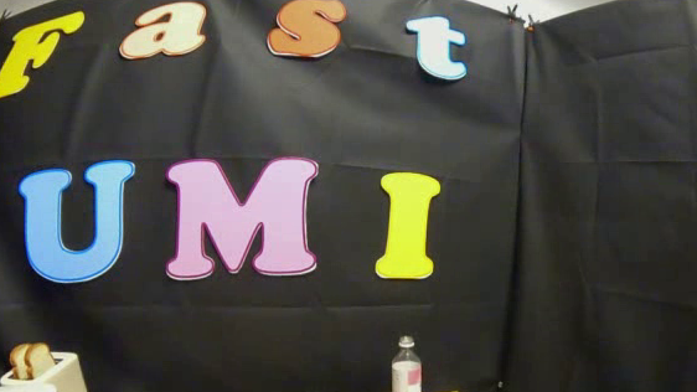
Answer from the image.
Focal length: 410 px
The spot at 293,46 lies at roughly 40.8 in from the camera.
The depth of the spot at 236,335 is 34.5 in.
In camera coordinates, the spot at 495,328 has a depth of 41.1 in.
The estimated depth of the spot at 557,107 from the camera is 41.7 in.
